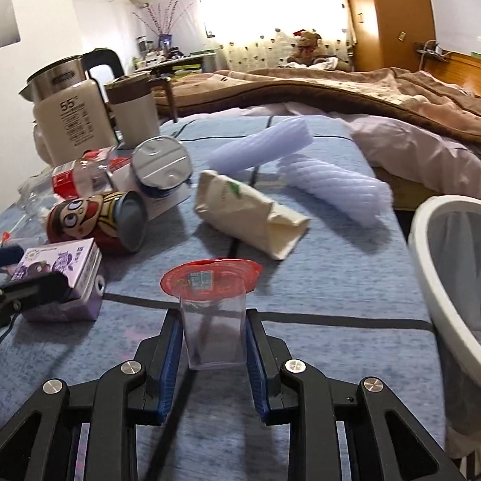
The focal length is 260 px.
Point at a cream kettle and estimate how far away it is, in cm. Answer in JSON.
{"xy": [70, 112], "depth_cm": 37.1}
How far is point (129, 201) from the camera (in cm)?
20.1
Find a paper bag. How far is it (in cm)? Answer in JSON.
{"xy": [229, 204], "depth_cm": 17.9}
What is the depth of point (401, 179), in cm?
54.1
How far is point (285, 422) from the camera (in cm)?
6.6
